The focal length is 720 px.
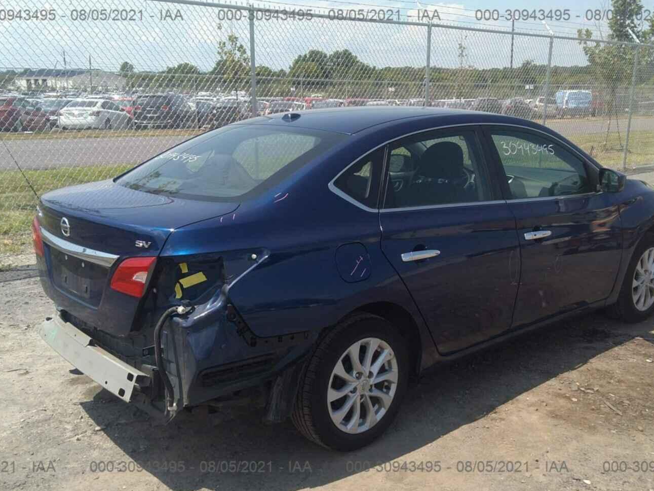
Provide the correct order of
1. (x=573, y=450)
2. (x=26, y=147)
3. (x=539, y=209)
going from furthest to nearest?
(x=26, y=147), (x=539, y=209), (x=573, y=450)

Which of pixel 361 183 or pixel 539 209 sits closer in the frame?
pixel 361 183

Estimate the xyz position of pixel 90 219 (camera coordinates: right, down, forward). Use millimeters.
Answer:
(-1118, -122, 3426)

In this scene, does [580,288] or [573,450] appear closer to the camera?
[573,450]

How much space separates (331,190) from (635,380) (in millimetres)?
2480

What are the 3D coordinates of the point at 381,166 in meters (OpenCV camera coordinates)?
(0.29, -0.42, 3.81)

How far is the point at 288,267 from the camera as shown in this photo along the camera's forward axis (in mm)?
3238

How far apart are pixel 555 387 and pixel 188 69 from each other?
16.3 feet

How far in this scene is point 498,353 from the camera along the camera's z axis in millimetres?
5065

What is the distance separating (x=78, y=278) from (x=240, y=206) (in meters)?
0.92

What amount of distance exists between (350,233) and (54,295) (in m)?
1.62

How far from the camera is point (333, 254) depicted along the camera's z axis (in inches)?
134

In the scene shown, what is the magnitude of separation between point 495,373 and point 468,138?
1.55m

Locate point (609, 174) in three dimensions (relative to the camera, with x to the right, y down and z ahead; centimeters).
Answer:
(197, -49, 501)

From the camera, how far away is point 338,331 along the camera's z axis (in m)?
3.42

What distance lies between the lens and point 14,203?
9.45 metres

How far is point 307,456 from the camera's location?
366 centimetres

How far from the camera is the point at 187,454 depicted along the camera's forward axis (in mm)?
3687

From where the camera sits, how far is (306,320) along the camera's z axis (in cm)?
327

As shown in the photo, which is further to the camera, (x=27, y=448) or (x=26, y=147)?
(x=26, y=147)

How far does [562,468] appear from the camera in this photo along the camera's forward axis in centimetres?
352

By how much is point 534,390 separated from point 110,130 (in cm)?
515

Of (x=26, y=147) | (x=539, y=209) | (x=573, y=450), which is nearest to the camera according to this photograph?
(x=573, y=450)
